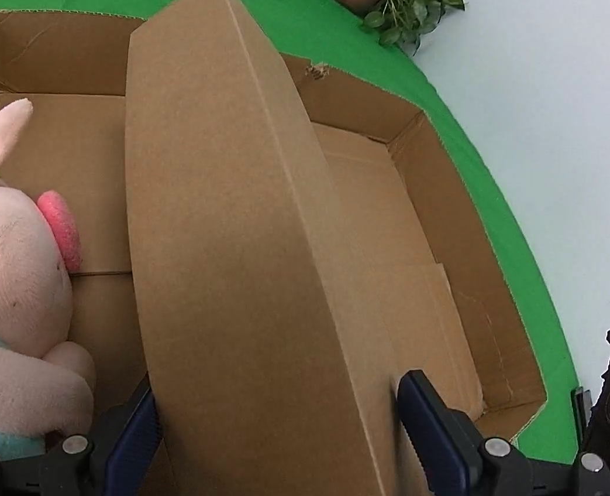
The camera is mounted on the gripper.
point (248, 186)/point (111, 475) closer to camera: point (111, 475)
point (204, 135) depth estimate: 11.6 cm
sensor-to-point (557, 150) distance: 66.5 cm
nearest pick (point (148, 225), point (397, 62)): point (148, 225)
point (557, 85) range from camera: 64.0 cm
distance point (248, 186) to point (557, 85): 90.3 cm
est. distance point (111, 475) to point (148, 225): 8.0 cm
